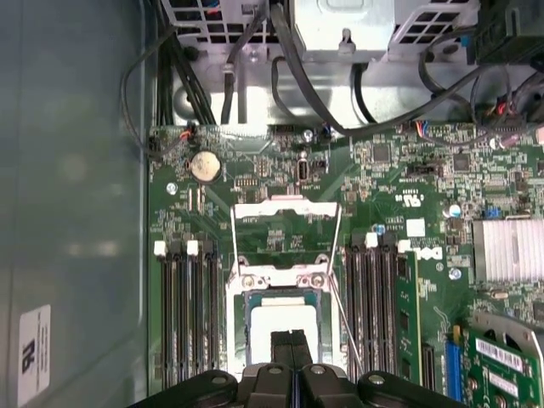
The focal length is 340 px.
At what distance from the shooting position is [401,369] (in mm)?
218

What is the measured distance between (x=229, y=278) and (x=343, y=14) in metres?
0.17

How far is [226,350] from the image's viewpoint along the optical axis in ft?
0.73

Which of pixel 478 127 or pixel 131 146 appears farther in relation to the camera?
pixel 478 127

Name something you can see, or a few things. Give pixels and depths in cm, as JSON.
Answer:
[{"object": "green board", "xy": [382, 169], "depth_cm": 23.8}, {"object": "cpu cover", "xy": [287, 207], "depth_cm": 22.5}]

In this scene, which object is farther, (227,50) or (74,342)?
(227,50)

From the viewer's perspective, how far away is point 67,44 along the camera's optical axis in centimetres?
14.3

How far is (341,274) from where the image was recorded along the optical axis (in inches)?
9.06

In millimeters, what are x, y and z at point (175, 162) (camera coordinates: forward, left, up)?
(233, 66, 31)

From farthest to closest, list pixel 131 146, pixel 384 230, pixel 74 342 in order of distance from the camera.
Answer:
pixel 384 230
pixel 131 146
pixel 74 342

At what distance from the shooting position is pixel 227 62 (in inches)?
9.85

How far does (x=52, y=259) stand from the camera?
0.418 ft

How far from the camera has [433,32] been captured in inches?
9.33

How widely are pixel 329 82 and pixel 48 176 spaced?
19.9 cm

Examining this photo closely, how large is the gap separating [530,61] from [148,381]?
0.31 m

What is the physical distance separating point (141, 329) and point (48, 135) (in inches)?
5.45

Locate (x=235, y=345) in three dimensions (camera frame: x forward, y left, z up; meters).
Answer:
(0.224, 0.023, -0.092)

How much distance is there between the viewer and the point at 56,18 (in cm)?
13.7
